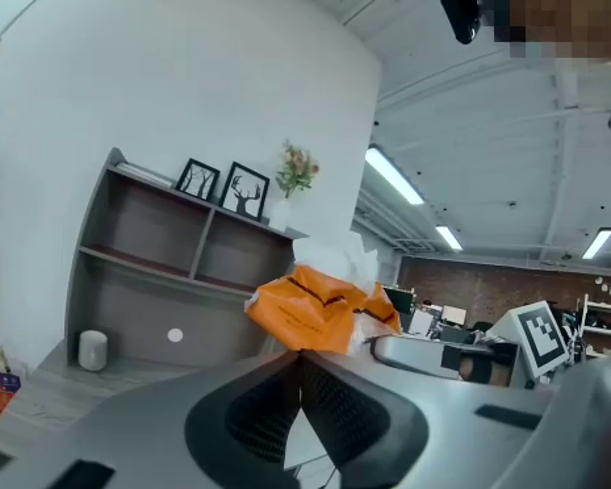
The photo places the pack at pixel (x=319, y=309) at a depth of 6.8 in.
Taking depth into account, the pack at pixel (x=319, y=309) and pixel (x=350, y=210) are 35.7 in apart.
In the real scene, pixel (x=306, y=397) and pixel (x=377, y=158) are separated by 85.9 in, point to point.
